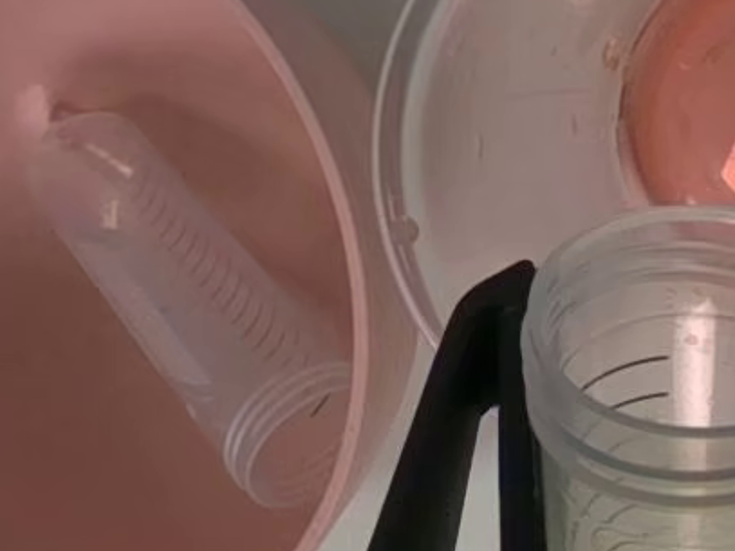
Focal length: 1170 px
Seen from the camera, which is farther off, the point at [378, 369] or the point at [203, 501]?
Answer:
The point at [203, 501]
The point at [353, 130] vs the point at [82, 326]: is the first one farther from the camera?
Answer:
No
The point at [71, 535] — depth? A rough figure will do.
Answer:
Approximately 27 cm
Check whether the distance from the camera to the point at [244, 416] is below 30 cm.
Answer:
Yes
